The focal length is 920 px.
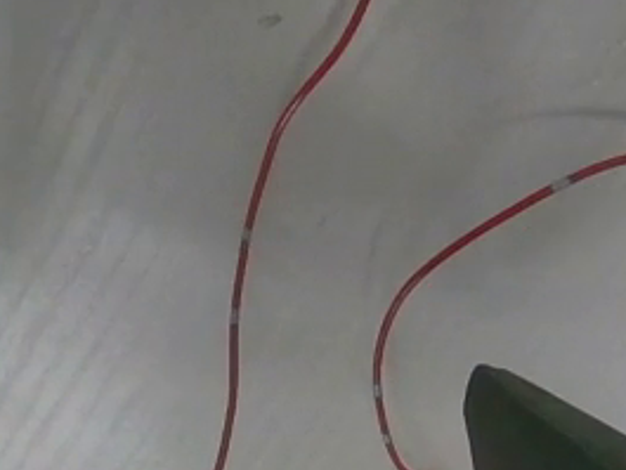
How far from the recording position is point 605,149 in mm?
156

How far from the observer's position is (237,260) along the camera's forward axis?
0.16 meters

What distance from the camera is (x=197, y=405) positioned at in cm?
17.6

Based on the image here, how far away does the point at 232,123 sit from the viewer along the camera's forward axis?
149mm

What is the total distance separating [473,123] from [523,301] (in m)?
0.04

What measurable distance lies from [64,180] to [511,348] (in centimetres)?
8.7

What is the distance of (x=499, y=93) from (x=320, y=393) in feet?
0.21

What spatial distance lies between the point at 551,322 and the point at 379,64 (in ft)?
0.19

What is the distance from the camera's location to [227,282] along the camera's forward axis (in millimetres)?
164

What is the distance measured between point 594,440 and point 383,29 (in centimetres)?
6.8

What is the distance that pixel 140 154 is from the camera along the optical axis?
0.15 meters

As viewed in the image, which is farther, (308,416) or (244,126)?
(308,416)

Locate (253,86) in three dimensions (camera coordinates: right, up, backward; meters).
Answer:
(-0.010, 0.023, -0.147)

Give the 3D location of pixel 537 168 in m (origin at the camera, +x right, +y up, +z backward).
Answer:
(0.036, 0.011, -0.157)

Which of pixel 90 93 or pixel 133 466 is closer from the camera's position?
pixel 90 93

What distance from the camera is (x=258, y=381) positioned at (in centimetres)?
17.5

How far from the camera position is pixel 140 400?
0.17m

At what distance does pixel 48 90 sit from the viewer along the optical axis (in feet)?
0.47

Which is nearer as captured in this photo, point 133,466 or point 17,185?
point 17,185

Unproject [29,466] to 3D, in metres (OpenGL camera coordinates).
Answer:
(-0.058, -0.047, -0.181)
